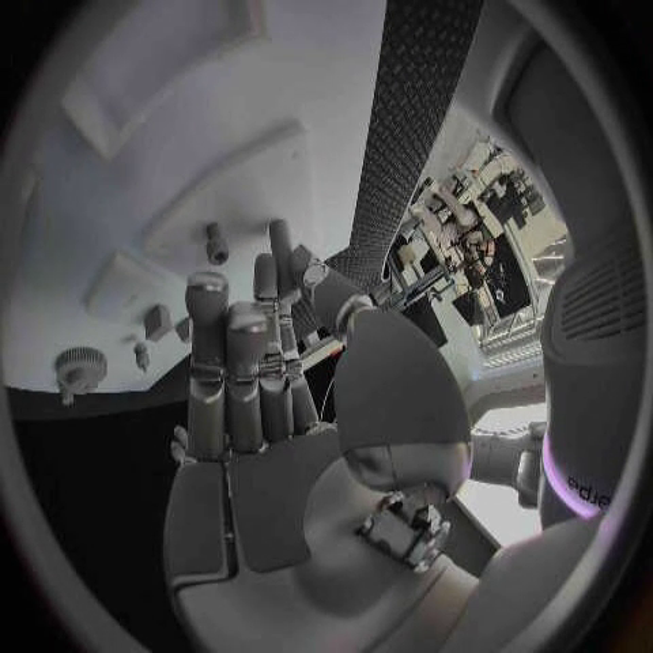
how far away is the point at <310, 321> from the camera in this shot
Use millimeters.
about 500 mm
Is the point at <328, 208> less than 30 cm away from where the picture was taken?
yes
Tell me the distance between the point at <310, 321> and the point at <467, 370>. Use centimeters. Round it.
about 426 cm
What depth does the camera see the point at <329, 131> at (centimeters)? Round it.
about 9 cm
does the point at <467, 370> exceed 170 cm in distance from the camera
yes
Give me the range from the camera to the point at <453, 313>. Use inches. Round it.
about 127 in
